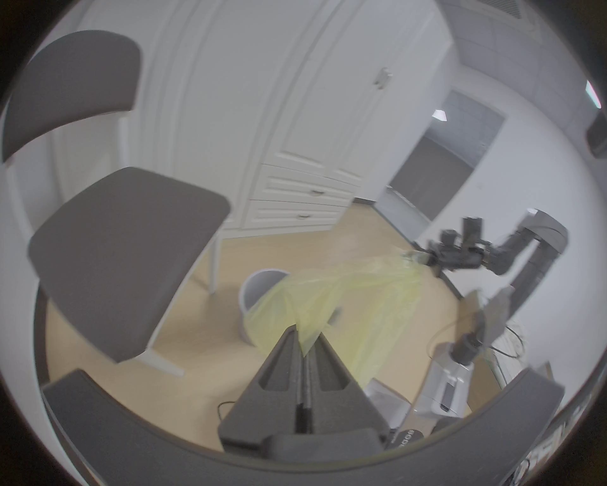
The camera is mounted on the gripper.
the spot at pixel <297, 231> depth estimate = 45.2 inches
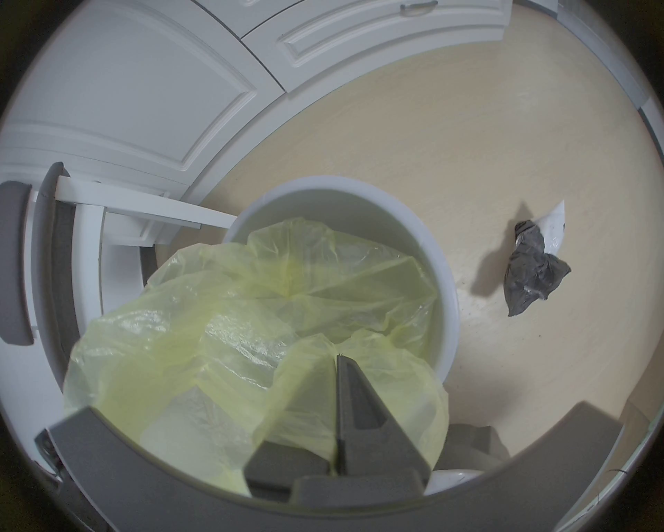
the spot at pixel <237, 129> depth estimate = 14.4 inches
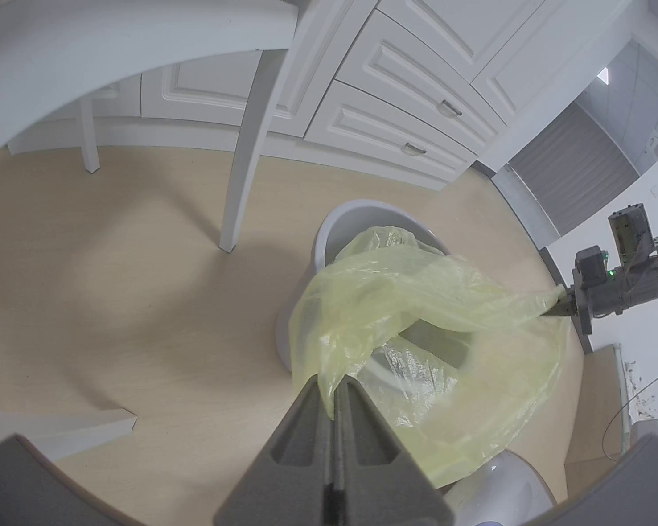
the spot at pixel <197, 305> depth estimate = 13.5 inches
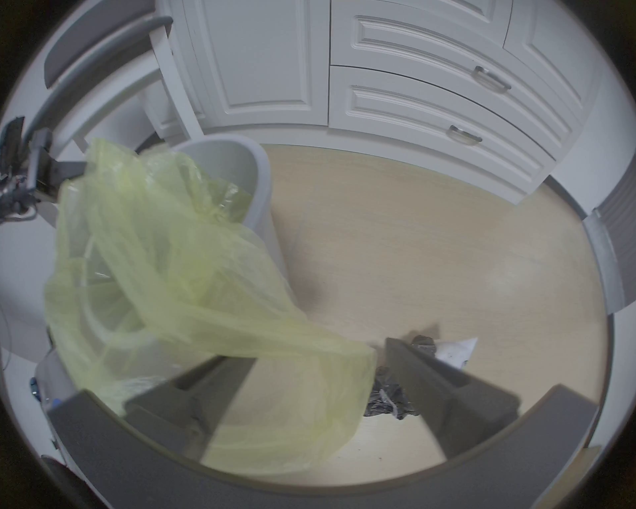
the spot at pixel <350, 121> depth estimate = 16.3 inches
